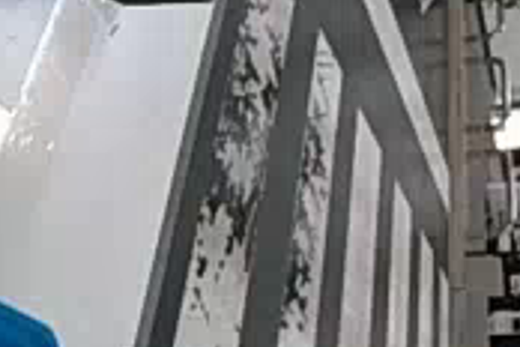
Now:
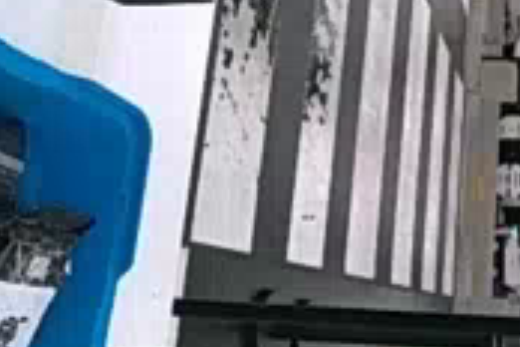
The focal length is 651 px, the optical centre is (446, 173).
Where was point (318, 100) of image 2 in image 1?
[297, 305]
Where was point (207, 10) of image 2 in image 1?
[156, 215]
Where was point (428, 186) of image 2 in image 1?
out of view
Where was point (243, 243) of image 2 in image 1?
out of view
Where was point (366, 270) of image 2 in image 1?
out of view
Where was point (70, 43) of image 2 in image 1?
out of view
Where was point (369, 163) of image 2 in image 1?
out of view
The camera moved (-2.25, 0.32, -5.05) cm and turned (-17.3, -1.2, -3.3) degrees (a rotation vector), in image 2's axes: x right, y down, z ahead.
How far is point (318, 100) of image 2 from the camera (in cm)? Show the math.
Match in image 1: (297, 305)
Lens distortion: small
Without the rotation = (297, 305) rotated by (17.3, 1.2, 3.3) degrees = (312, 98)
Shift in x = 312 - 318 = -6 px, too small to triangulate
Estimated depth ≈ 299.2 cm
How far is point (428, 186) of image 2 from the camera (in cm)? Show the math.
Match in image 1: out of view, so can't triangulate
Estimated depth ≈ 542.6 cm
